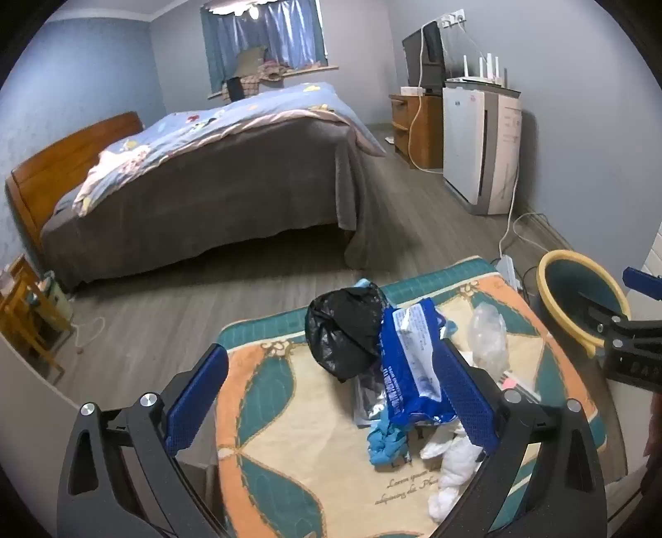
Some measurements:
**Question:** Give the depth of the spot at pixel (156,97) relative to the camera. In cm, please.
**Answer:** 210.3 centimetres

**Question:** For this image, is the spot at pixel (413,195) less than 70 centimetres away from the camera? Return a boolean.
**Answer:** false

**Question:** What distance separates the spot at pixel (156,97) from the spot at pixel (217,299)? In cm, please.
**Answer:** 327.7 centimetres

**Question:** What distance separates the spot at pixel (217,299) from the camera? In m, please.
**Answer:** 0.817 metres

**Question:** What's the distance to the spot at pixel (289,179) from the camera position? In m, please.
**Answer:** 0.708 metres

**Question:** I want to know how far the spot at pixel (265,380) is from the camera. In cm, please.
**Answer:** 33.1 centimetres

